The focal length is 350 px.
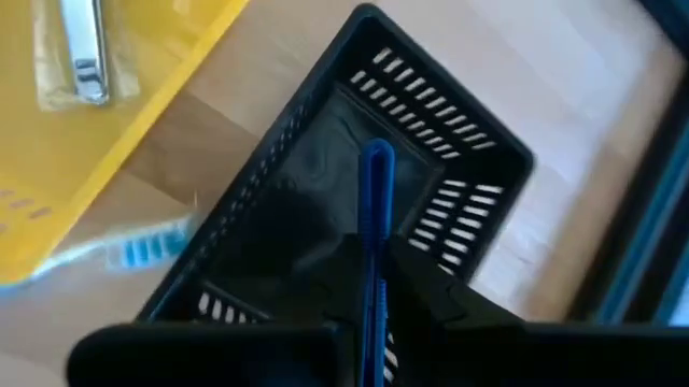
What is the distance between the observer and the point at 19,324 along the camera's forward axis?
0.152 meters

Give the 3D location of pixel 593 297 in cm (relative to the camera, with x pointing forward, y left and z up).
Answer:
(24.8, -18.0, -7.5)

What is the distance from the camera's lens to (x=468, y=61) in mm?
216

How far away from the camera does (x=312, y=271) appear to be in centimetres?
18.8

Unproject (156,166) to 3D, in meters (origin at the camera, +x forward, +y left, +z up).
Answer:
(0.165, 0.089, 0.012)

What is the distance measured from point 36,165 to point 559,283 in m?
0.314

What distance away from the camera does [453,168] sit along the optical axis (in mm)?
199

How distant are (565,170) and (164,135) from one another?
25.6 centimetres

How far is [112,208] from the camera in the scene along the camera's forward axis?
0.527 ft

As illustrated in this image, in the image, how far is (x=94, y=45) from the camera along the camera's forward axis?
0.483ft

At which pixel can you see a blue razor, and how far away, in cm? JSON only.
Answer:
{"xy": [376, 204], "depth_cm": 9.6}

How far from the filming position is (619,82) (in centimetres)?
25.8

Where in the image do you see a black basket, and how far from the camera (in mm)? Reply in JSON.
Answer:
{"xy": [452, 161], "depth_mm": 198}

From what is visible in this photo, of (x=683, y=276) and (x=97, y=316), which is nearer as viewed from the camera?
(x=97, y=316)

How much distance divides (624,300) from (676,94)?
0.565ft

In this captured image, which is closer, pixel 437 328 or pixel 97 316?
pixel 437 328

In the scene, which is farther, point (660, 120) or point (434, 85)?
point (660, 120)

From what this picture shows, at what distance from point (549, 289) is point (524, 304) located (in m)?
0.024

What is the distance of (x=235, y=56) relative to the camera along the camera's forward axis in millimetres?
174
